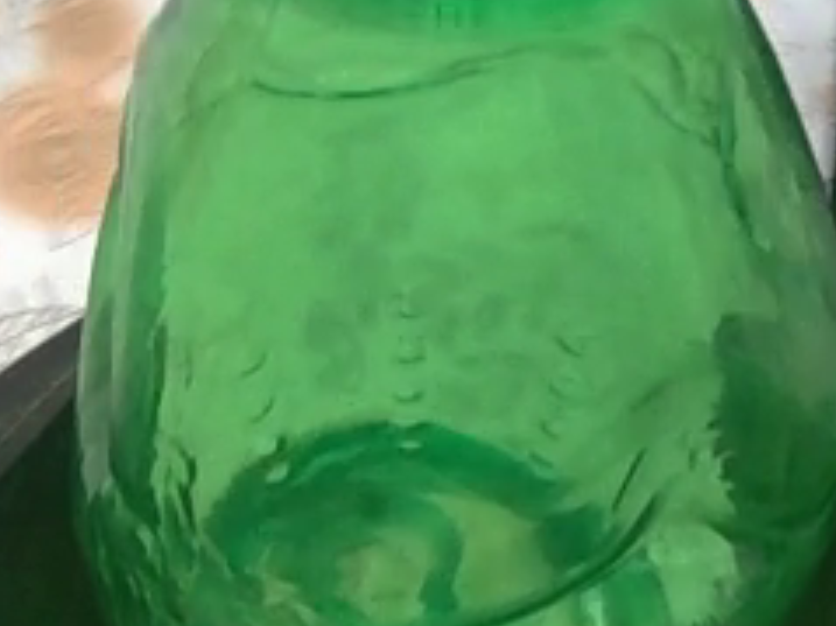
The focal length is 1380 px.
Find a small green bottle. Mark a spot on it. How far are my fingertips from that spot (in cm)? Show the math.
Where the fingertips would meet: at (442, 332), depth ≈ 14.9 cm
Small green bottle: at (477, 344), depth ≈ 7.7 cm
Forward = object depth - fingertip depth = 7.7 - 14.9 = -7.2 cm
Right of the fingertips ≈ 0.3 cm
Down from the fingertips ≈ -0.8 cm
Straight-line distance = √(forward² + right² + down²) = √((-7.2)² + 0.3² + (-0.8)²) = 7.3 cm
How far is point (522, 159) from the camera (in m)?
0.07
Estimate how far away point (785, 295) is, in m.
0.09
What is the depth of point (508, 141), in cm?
7.4
